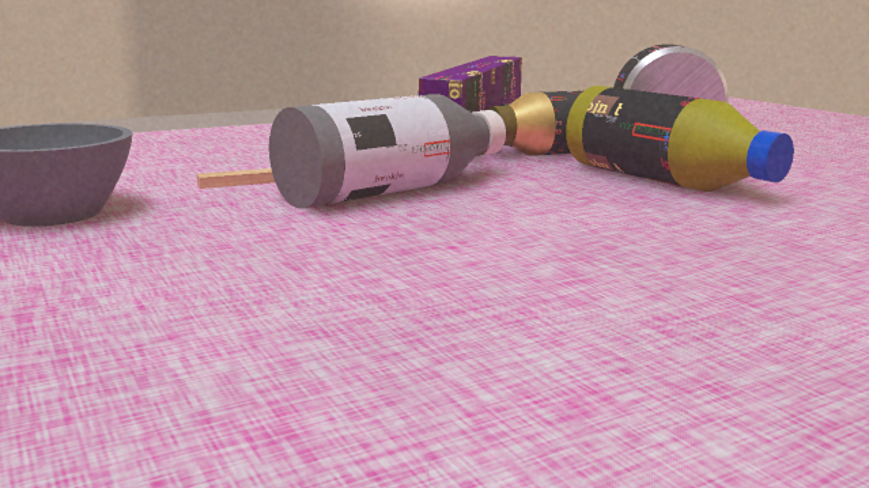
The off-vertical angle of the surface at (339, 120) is 52°.
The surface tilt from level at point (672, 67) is 90°.
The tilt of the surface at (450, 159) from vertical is 16°.
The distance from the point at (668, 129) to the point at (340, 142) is 21cm.
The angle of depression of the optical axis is 17°.
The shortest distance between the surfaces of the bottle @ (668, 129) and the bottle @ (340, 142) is 5cm.
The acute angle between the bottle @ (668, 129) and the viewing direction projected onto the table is 38°.
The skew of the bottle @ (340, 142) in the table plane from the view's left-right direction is 40°.
